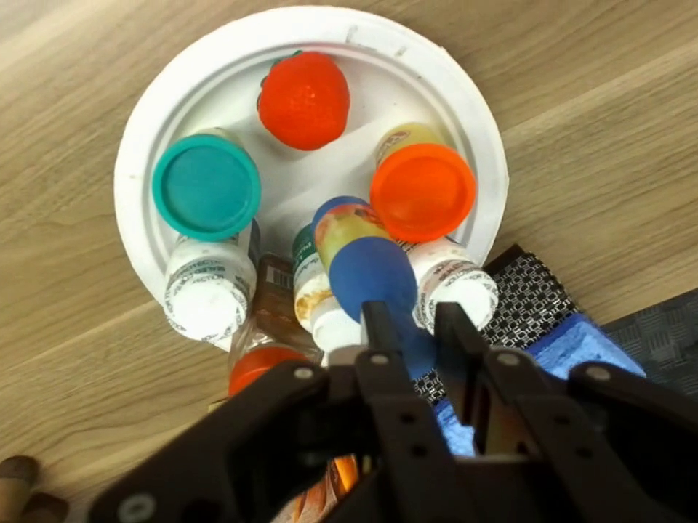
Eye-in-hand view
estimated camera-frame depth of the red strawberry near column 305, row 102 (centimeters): 24.7
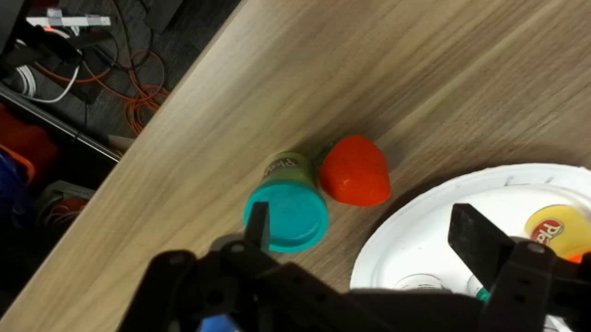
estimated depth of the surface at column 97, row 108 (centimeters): 135.5
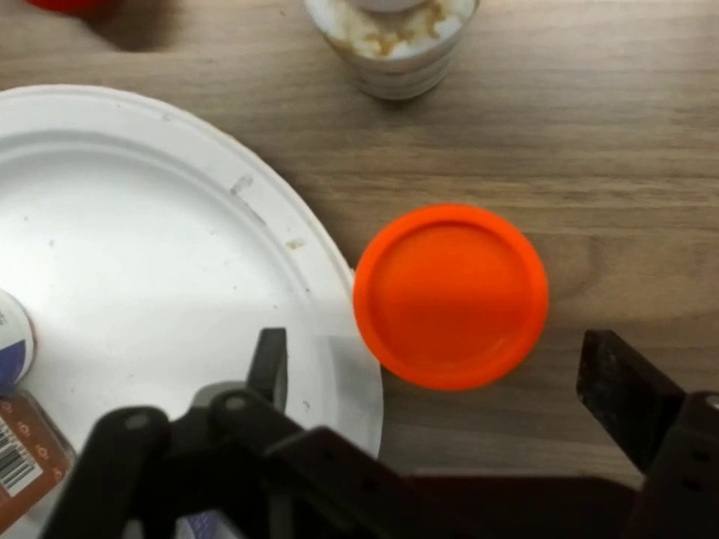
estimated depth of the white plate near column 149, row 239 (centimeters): 20.6
